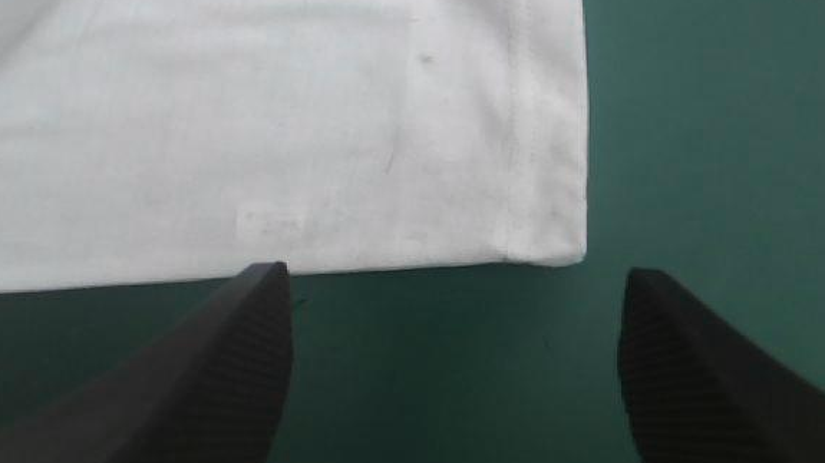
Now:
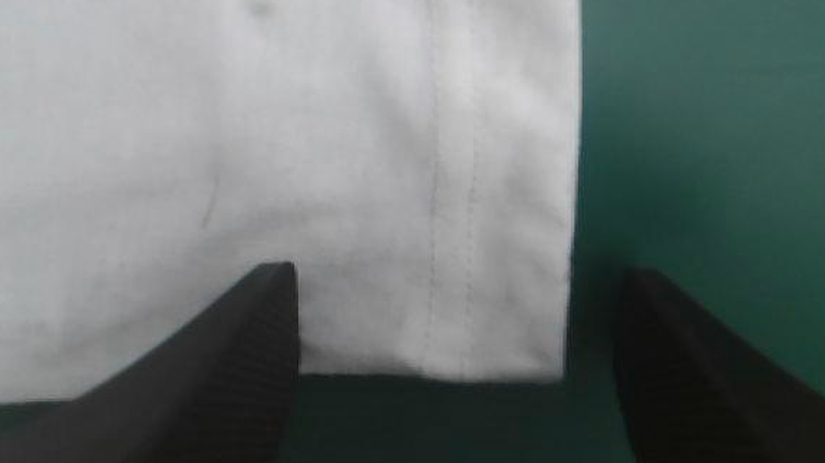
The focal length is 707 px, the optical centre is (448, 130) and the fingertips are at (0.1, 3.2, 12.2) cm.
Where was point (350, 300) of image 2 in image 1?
[463, 218]
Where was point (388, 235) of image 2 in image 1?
[484, 180]
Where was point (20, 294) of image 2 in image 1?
[283, 205]
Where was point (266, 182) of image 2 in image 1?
[420, 148]
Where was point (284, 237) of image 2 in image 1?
[428, 180]
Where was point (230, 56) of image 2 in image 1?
[409, 82]
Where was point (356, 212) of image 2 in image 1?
[467, 167]
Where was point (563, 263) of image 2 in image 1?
[582, 189]
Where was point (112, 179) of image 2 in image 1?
[343, 143]
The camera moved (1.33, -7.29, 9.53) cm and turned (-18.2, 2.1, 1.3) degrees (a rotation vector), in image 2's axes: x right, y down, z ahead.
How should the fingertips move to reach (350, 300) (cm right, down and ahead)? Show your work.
In image 1: (463, 218)
Lens distortion: small
Without the rotation = (463, 218) rotated by (18.2, -2.1, -1.3) degrees = (436, -9)
Shift in y = -9 - 300 = -309 px
Pixels from centre = -9 - 130 = -139 px
Depth = (focal length · move down - pixels from centre · move ahead) / shift = (707 · (-7.29) - (-139) · 9.53) / (-309) = (-5154.03 - (-1324.67)) / (-309) = -3829.36 / (-309) = 12.4 cm
Right of the camera = (x - centre x) · depth / focal length = (350 - 448) · 12.4 / 707 = -1.7 cm
Down from the camera = (y - centre y) · depth / focal length = (300 - 130) · 12.4 / 707 = 3.0 cm
From the fingertips = (right, down, depth) - fingertips = (-1.7, 3.0, 12.4) - (0.1, 3.2, 12.2) = (-1.8, -0.2, 0.2) cm
Between the fingers? yes
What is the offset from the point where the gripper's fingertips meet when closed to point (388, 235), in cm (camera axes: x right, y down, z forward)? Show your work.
In image 1: (484, 180)
Lens distortion: small
Without the rotation = (484, 180) rotated by (18.2, -2.1, -1.3) degrees = (457, -49)
Shift in y = -49 - 235 = -284 px
Pixels from centre = -49 - 130 = -179 px
Depth = (focal length · move down - pixels from centre · move ahead) / shift = (707 · (-7.29) - (-179) · 9.53) / (-284) = (-5154.03 - (-1705.87)) / (-284) = -3448.16 / (-284) = 12.1 cm
Right of the camera = (x - centre x) · depth / focal length = (388 - 448) · 12.1 / 707 = -1.0 cm
Down from the camera = (y - centre y) · depth / focal length = (235 - 130) · 12.1 / 707 = 1.8 cm
From the fingertips = (right, down, depth) - fingertips = (-1.0, 1.8, 12.1) - (0.1, 3.2, 12.2) = (-1.1, -1.4, -0.1) cm
Between the fingers? maybe
